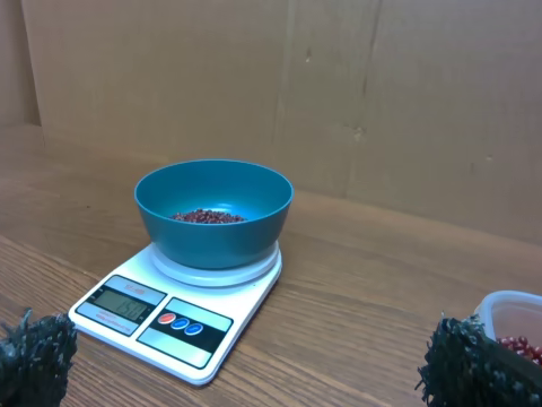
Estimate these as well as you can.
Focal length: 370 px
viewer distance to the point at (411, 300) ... 40.7 centimetres.
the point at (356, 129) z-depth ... 60.1 centimetres.
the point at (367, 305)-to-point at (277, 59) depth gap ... 22.1 centimetres.
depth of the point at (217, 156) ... 72.9 centimetres.
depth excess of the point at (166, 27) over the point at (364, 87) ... 10.3 centimetres.
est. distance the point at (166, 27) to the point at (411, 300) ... 62.1 centimetres.
